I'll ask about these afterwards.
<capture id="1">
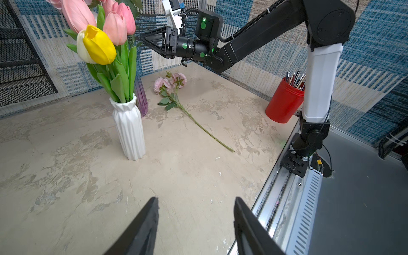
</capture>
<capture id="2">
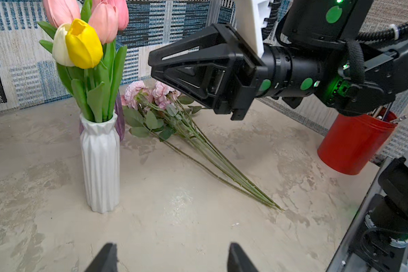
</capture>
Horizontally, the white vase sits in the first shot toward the left.
